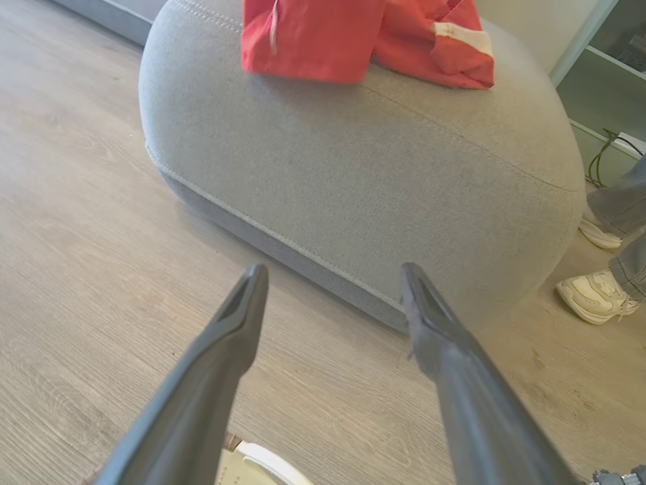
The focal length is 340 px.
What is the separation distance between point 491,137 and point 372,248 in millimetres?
176

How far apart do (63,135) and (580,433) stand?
106.3 centimetres

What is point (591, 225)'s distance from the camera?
97.9cm

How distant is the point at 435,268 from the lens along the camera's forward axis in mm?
378

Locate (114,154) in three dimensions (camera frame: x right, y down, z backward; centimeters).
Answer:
(-40.0, -17.0, -65.3)

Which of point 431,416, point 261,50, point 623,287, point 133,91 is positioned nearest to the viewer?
point 261,50

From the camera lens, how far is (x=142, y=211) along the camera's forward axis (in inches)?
22.77

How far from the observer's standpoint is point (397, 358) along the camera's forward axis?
523mm

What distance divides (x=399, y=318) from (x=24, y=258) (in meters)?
0.520

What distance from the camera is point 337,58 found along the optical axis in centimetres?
30.9

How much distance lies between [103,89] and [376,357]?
850 mm

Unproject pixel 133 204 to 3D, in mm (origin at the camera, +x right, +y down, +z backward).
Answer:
(-323, -66, -583)

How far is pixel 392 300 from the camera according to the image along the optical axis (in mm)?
437

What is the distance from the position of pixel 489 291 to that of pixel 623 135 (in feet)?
5.256

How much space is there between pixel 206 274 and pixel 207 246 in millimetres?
57

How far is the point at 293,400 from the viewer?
0.439 metres

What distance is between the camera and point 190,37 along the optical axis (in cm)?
36.3

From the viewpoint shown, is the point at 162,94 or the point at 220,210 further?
the point at 220,210

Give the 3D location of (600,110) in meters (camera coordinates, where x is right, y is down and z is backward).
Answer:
(1.224, -0.584, -1.356)

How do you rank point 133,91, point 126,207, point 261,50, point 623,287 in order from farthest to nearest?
point 133,91 > point 623,287 > point 126,207 > point 261,50

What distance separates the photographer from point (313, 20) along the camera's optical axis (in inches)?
11.65

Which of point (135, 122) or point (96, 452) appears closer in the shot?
point (96, 452)

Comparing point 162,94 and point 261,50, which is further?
point 162,94
